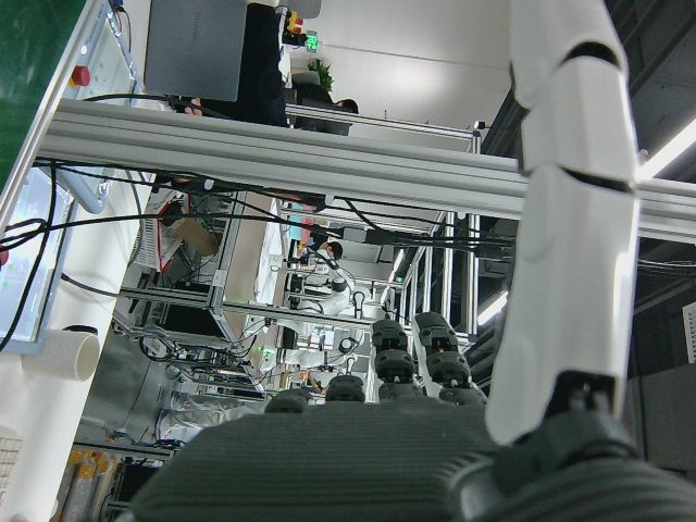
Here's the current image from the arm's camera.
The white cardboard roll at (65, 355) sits 0.856 meters from the camera.
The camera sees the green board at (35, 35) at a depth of 0.359 meters.
